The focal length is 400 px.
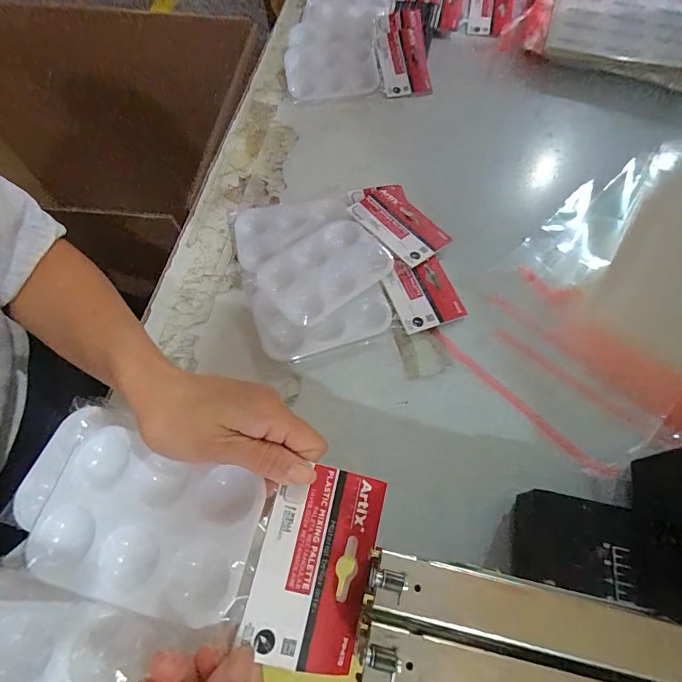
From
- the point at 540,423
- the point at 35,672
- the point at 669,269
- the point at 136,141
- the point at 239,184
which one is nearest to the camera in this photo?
the point at 35,672

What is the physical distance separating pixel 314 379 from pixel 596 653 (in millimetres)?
253

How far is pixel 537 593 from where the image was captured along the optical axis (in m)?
0.20

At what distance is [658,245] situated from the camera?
540 millimetres

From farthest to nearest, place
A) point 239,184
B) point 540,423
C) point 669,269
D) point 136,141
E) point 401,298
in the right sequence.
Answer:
point 136,141
point 669,269
point 239,184
point 401,298
point 540,423

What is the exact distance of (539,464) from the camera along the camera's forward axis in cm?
32.4

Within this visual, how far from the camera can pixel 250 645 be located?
0.20 meters

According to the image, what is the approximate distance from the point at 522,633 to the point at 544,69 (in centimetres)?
66.2

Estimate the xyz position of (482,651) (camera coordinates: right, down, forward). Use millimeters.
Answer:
(65, 143, 184)

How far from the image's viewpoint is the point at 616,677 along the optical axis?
0.18 metres

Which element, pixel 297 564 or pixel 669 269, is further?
pixel 669 269

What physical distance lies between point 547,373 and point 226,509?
30.0cm

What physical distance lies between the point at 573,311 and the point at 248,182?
383mm

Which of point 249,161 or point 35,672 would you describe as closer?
point 35,672

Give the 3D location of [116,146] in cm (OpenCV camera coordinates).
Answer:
(-45.7, -39.7, 80.6)

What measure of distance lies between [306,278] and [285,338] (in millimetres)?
63

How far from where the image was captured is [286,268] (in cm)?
39.1

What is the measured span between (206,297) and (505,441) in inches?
12.21

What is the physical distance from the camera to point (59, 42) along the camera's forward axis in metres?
0.70

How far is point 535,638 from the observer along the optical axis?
0.19 m

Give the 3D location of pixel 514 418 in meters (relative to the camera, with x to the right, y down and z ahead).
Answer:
(0.152, 0.068, 0.347)

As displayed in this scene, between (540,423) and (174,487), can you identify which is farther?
(540,423)

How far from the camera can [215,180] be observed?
0.47 meters
